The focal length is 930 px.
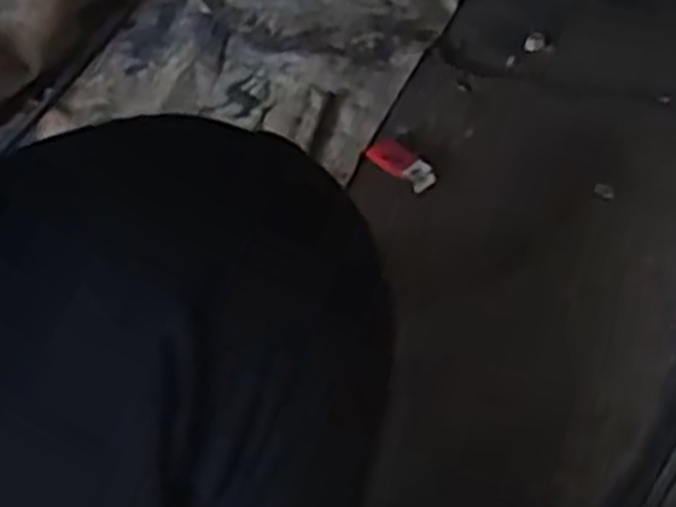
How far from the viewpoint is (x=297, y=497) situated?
12.06 inches

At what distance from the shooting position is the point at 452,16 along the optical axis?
1.189 meters

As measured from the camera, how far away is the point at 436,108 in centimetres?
110.1

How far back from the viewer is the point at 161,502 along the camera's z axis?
31.7 centimetres

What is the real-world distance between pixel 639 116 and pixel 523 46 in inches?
8.56

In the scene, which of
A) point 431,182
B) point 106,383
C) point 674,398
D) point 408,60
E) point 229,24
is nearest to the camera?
point 106,383

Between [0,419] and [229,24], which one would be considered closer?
[0,419]

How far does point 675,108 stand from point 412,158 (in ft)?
0.883

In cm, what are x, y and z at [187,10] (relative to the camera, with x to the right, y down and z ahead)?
(-20.4, -33.0, 126.7)

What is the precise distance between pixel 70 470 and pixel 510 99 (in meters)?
0.788

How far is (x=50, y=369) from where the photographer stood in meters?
0.304

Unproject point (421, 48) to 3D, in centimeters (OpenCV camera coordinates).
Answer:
(9.7, -23.7, 107.1)

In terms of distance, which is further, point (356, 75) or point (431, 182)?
point (356, 75)

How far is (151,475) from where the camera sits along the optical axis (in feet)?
1.028

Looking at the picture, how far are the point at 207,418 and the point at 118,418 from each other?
0.030 meters

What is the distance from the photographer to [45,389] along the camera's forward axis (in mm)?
308

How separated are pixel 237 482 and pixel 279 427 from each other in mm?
29

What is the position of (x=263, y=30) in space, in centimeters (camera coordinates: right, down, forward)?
(-9.6, -28.9, 120.9)

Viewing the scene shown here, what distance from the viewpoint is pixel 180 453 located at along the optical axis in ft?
1.009

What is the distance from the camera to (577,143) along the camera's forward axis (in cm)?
101.9

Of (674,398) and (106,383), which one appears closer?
(106,383)

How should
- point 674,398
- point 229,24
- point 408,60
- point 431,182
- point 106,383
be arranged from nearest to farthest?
point 106,383
point 674,398
point 431,182
point 408,60
point 229,24

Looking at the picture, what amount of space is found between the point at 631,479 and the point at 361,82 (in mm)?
600
